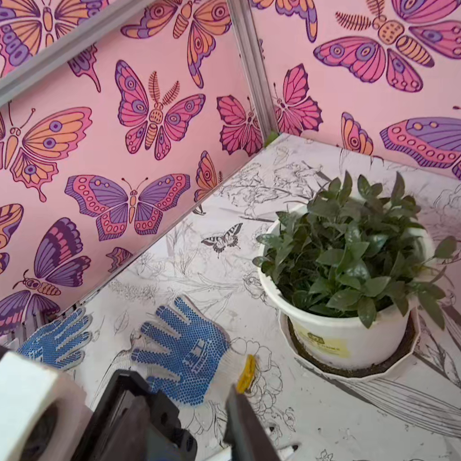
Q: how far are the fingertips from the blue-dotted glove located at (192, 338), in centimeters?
approximately 41.1 cm
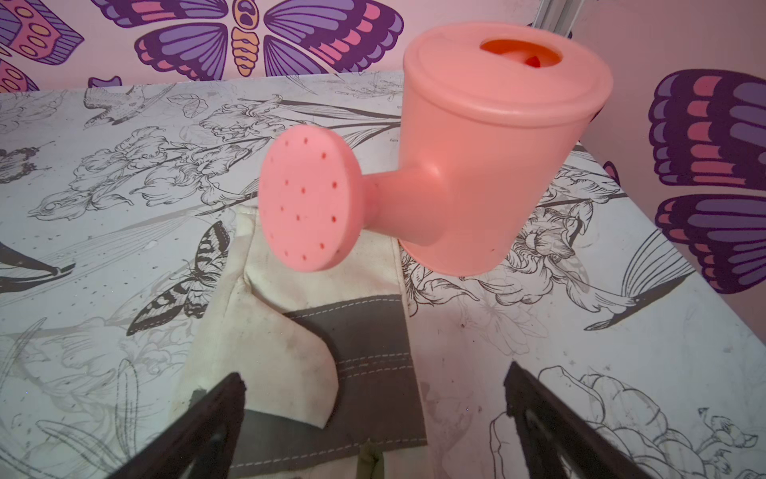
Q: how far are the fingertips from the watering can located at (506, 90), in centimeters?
approximately 12.0 cm
